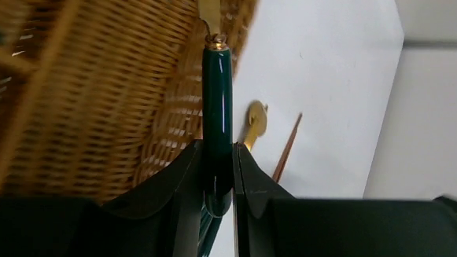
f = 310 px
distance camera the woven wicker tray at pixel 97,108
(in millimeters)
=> About 225 millimeters.
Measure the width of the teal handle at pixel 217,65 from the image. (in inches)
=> About 0.4 inches.
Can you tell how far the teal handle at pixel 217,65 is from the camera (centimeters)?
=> About 11.4 centimeters.
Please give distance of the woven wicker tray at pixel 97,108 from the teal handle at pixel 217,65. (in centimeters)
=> About 14.5 centimeters.
